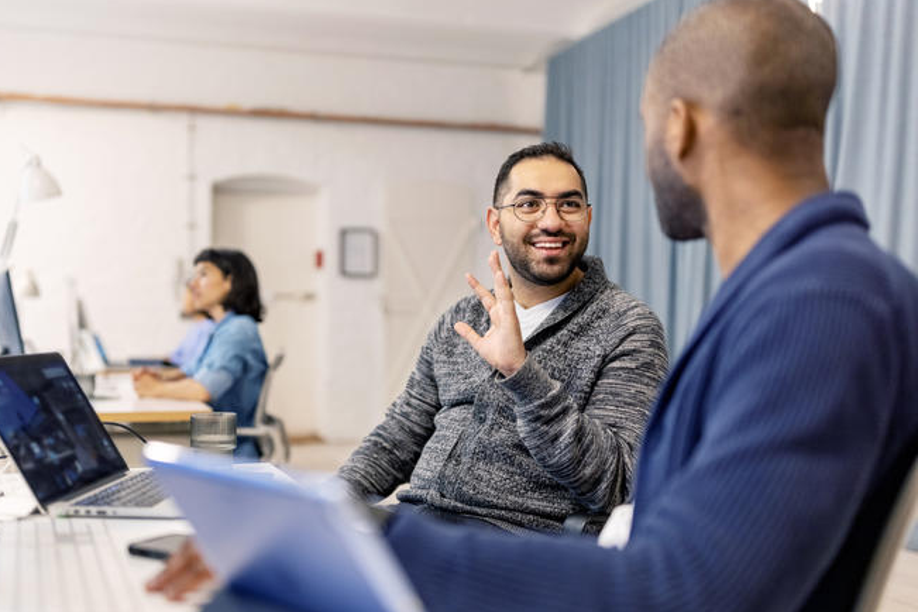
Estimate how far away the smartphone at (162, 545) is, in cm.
129.4
